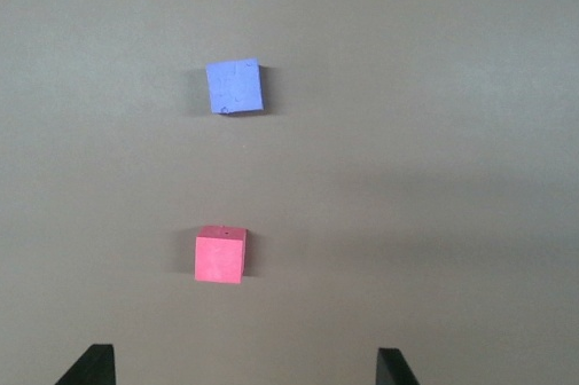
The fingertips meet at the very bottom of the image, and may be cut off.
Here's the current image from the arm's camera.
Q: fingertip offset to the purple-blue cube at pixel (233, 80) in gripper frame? I'd say 3.9 cm left, 17.8 cm up and 38.3 cm forward.
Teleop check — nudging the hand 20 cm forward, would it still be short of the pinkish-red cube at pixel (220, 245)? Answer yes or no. Yes.
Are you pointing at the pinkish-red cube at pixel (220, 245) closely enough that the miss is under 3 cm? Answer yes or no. No.
